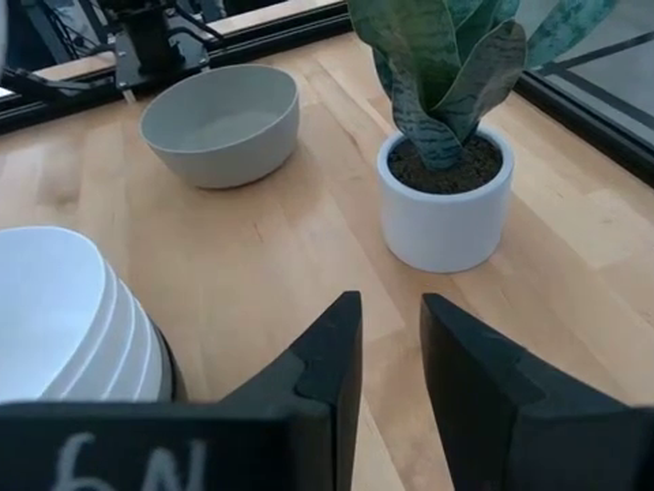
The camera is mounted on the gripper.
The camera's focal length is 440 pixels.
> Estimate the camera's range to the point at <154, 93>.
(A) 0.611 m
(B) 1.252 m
(A)
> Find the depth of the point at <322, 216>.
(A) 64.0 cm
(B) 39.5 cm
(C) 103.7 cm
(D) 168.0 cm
(B)
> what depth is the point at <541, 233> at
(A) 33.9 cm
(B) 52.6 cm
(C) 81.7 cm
(A)
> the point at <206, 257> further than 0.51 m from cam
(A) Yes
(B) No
(B)
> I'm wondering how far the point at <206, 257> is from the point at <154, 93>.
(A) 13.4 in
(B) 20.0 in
(A)
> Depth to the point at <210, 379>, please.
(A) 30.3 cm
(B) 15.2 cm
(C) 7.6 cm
(A)
